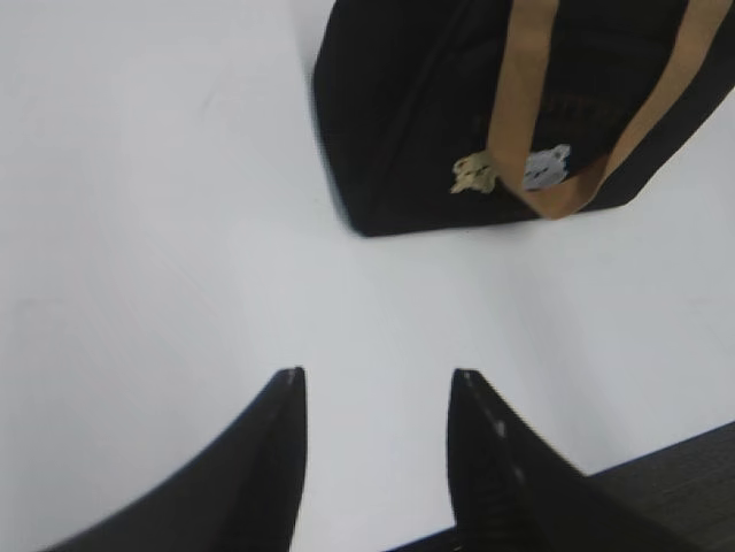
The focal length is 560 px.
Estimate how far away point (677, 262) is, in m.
0.383
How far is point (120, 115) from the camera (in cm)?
36.4
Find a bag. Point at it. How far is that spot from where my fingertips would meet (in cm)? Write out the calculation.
Where the fingertips would meet: at (381, 412), depth ≈ 12.0 cm
Bag: at (391, 128), depth ≈ 28.1 cm
Forward = object depth − fingertip depth = 28.1 − 12.0 = 16.1 cm
Right of the fingertips ≈ 0.8 cm
Down from the fingertips ≈ -9.8 cm
Distance = √(forward² + right² + down²) = √(16.1² + 0.8² + (-9.8)²) = 18.9 cm
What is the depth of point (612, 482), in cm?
31.2
